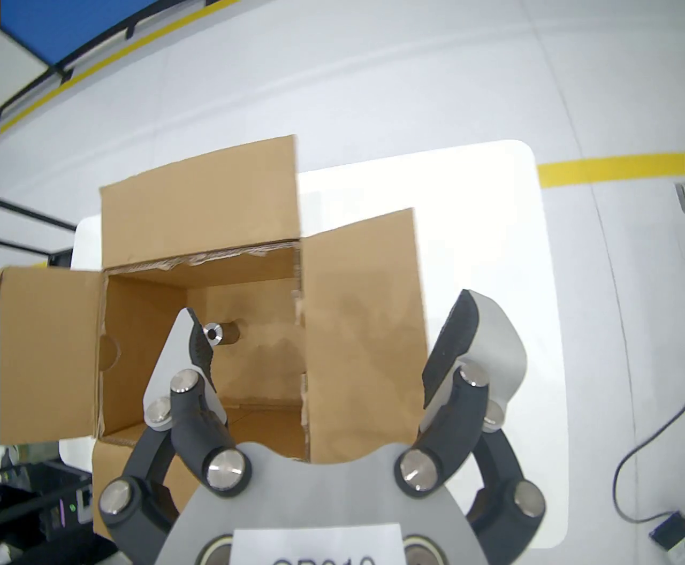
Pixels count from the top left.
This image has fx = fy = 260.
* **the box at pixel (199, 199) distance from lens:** 31cm
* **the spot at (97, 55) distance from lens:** 186cm
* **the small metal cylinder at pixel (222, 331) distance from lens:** 41cm
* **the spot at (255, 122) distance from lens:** 135cm
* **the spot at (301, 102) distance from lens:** 130cm
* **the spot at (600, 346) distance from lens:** 81cm
